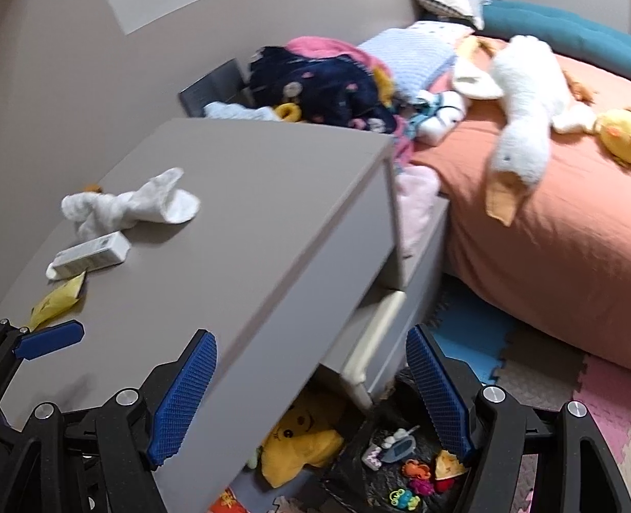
Between the white goose plush at (522,122) and point (278,407), the one that comes first in depth is point (278,407).
Behind point (190,143), at a greater camera distance, sits point (322,510), by 0.206 m.
The wrapper at (57,299) lies at roughly 0.278 m from the camera.
The range from the camera to point (364,13) is 0.938 m.
The range from the camera to point (229,28) is 0.583 m.
